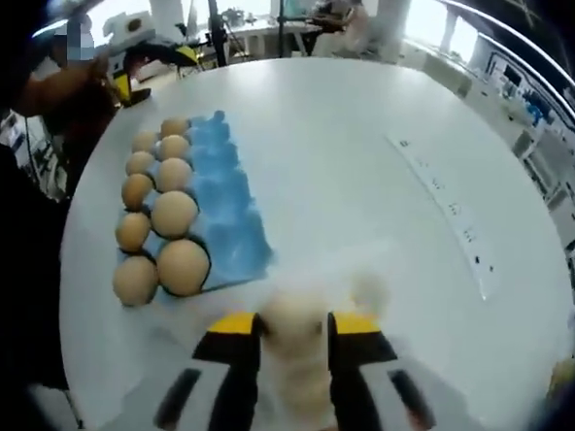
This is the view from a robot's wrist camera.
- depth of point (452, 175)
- 23.6 centimeters
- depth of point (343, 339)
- 7.6 centimeters
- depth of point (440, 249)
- 17.2 centimeters
